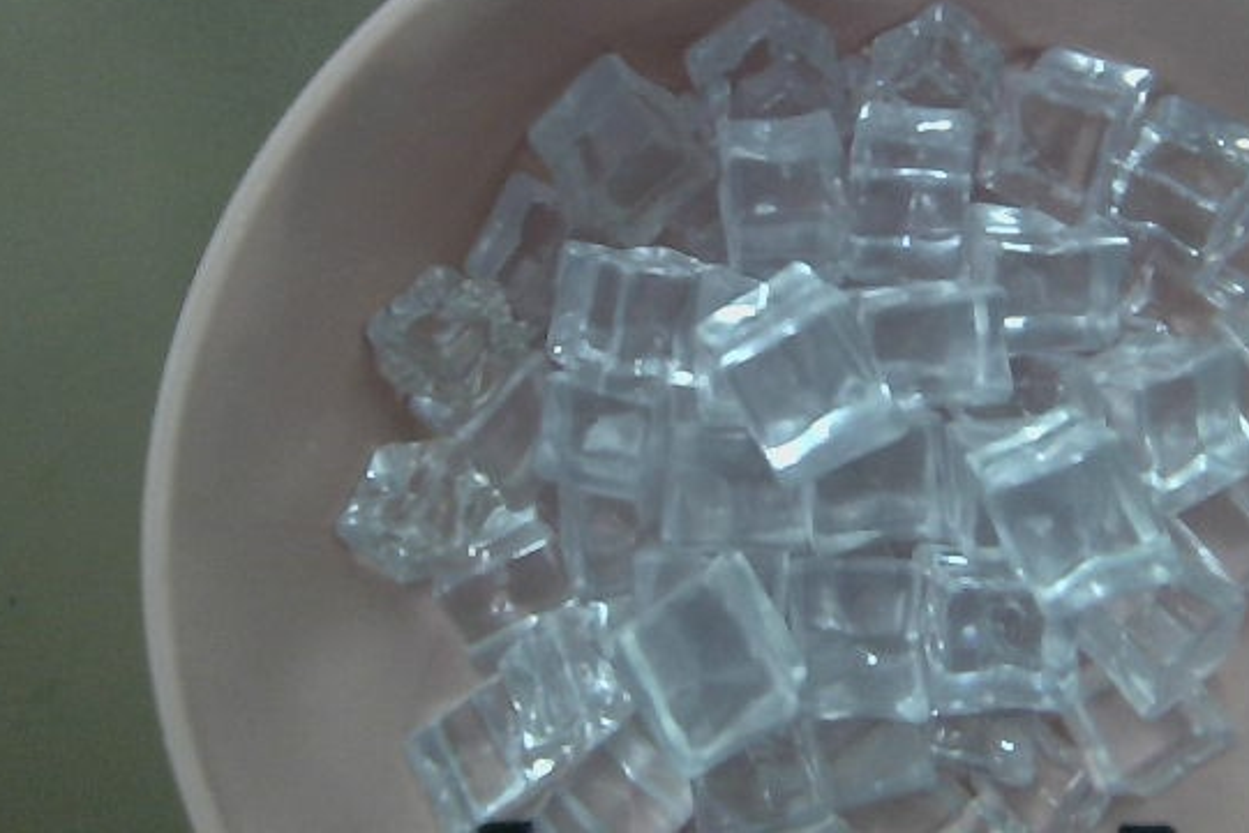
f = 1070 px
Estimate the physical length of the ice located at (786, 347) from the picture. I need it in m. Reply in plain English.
A ruler laid along the ice located at (786, 347) would read about 0.03 m.
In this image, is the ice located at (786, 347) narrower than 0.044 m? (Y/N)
Y
